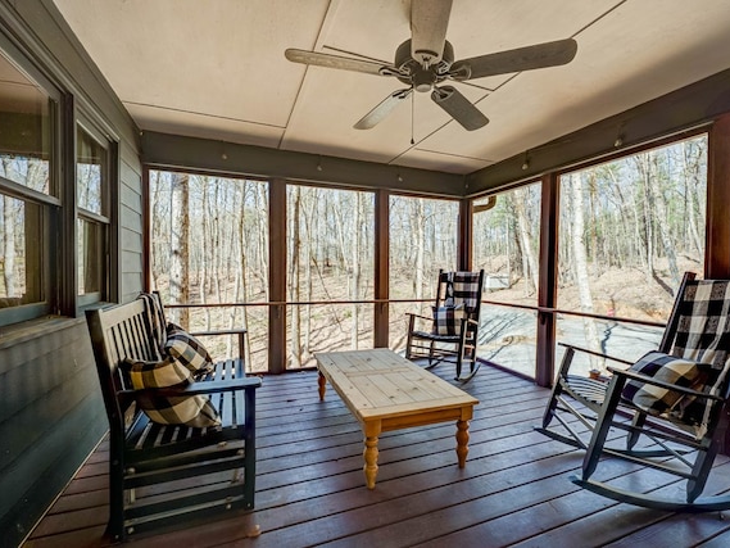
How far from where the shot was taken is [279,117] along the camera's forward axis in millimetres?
3081

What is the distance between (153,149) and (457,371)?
12.2ft

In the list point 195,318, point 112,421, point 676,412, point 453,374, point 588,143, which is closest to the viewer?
point 112,421

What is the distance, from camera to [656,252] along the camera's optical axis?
320 cm

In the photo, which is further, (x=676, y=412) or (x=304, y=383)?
(x=304, y=383)

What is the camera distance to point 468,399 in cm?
207

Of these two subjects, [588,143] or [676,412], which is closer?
[676,412]

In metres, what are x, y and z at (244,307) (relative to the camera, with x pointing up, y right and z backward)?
(-0.39, -1.39, -4.19)

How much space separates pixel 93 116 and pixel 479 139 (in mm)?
3116

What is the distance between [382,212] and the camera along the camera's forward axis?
14.2 feet

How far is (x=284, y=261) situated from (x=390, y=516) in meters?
2.76

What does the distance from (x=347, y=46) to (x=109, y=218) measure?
214 cm

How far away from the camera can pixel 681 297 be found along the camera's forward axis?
225 cm

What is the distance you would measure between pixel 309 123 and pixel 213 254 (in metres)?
2.01

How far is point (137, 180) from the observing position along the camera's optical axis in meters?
3.34

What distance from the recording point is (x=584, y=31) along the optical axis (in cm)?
187

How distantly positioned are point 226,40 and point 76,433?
240 cm

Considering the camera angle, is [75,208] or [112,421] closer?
[112,421]

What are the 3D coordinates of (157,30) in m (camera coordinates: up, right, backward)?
(1.34, -1.13, -1.99)

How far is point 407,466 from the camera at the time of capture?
213cm

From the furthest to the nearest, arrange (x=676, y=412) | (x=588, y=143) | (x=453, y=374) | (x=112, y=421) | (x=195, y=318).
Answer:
(x=195, y=318), (x=453, y=374), (x=588, y=143), (x=676, y=412), (x=112, y=421)

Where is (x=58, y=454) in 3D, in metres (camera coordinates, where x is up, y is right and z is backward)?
(-0.91, -1.54, -1.86)

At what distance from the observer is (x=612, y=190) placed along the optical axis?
3.53m
